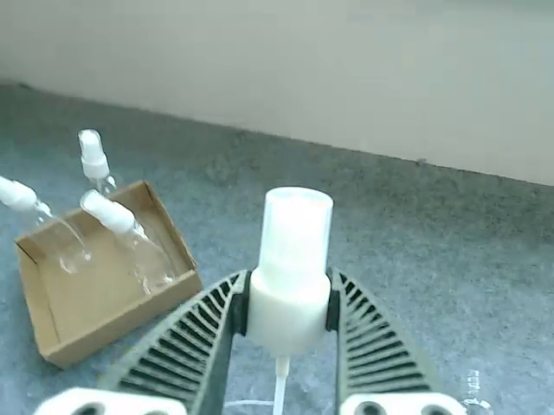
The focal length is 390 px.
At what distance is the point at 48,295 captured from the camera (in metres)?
0.424

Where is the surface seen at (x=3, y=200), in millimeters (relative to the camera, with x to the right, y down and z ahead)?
(-249, -7, 343)

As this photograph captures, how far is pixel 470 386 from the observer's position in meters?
0.351

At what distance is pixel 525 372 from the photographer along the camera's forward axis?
0.357m

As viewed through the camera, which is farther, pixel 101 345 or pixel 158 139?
pixel 158 139

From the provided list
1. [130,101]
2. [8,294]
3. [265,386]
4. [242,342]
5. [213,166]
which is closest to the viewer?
[265,386]

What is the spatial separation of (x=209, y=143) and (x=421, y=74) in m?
0.298

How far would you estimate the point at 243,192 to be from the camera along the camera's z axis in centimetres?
50.5

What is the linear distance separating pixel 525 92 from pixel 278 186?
0.295 meters

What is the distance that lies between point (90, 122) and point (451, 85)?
51.2cm

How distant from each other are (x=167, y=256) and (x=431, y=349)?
29.5 cm

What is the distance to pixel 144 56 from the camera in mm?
539

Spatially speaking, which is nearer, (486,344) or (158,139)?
(486,344)

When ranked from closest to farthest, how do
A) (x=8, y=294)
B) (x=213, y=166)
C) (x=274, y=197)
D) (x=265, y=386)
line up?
(x=274, y=197), (x=265, y=386), (x=8, y=294), (x=213, y=166)

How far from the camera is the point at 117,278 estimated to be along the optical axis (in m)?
0.433

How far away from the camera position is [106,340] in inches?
15.12

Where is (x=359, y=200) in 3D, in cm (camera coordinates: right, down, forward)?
(9.1, -1.0, 49.0)

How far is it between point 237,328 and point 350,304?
3.5 centimetres

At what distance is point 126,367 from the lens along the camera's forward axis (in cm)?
8.4

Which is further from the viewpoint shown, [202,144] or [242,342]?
[202,144]

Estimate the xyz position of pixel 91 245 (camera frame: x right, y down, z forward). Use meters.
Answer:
(-0.230, 0.045, 0.460)

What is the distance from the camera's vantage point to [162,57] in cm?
53.1

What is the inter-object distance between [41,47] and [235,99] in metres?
0.316
